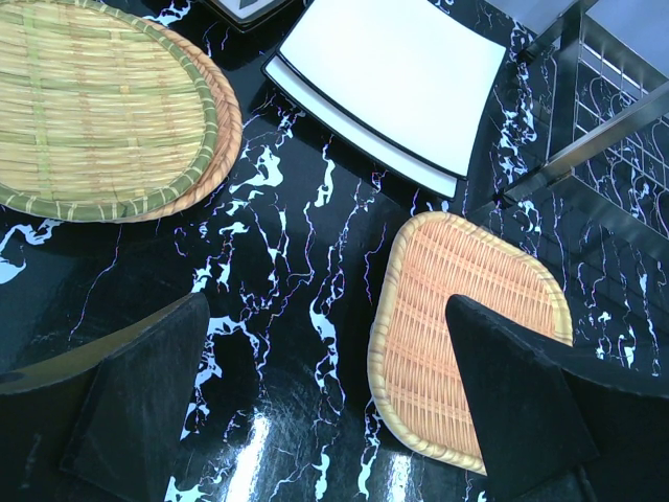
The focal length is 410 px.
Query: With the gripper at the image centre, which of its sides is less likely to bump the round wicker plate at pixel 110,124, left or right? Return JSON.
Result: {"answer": "right"}
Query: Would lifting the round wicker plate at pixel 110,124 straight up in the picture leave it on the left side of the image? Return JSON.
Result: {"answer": "yes"}
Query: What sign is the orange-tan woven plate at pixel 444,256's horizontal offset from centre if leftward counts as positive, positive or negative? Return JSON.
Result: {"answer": "negative"}
